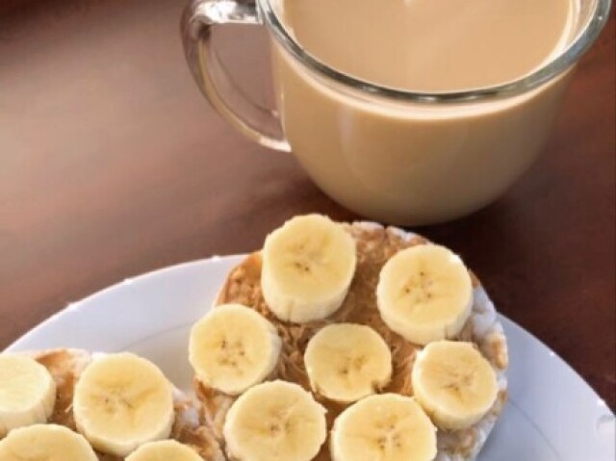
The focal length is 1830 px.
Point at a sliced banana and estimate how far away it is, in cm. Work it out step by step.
Location: (307, 268)
Edges: (288, 320), (325, 217)
Apparent size = sqrt((325 - 288)^2 + (320 - 217)^2) = 109 px
True size: about 3.1 cm
Distance from the camera = focal length * true size / apparent size = 1830 * 3.1 / 109 = 52.0 cm
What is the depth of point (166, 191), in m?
0.549
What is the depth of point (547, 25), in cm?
52.2
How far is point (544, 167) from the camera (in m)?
0.562
